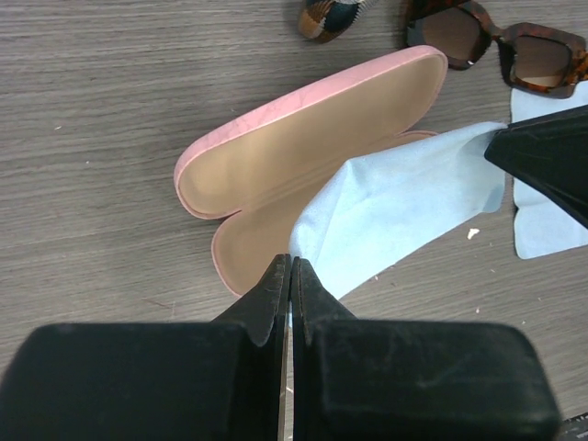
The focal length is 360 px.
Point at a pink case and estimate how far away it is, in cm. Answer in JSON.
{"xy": [255, 170], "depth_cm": 20.8}
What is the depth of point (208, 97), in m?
0.205
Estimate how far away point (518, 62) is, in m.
0.251
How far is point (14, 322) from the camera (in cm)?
19.7
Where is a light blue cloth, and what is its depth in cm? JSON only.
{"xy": [390, 201], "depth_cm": 17.4}
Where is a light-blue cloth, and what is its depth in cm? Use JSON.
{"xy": [546, 230], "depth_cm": 28.4}
